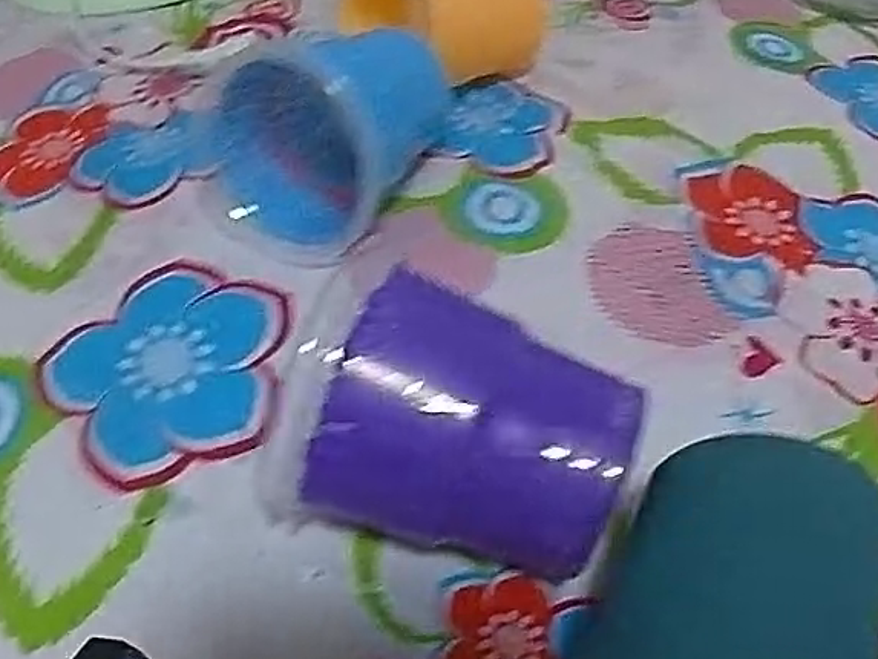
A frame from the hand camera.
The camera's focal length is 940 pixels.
### Which one is farther, camera-wise: the purple cup located at (460, 432) or the blue cup located at (307, 190)?
The blue cup

### camera to the orange cup located at (477, 11) distance pls
A rough figure will do.
Around 371 mm

### How wide must the gripper open to fit around the purple cup located at (460, 432)? A rough figure will do.
Around 71 mm

